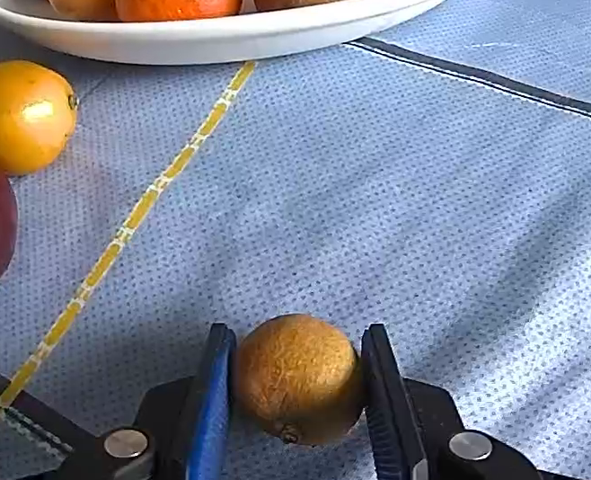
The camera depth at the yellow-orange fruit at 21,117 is 0.150 m.
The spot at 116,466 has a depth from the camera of 0.075 m.
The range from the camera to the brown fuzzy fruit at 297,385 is 0.105 m.
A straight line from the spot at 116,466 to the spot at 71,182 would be 0.118 m long.
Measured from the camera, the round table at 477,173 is 0.164 m away.
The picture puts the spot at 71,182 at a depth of 0.170 m.
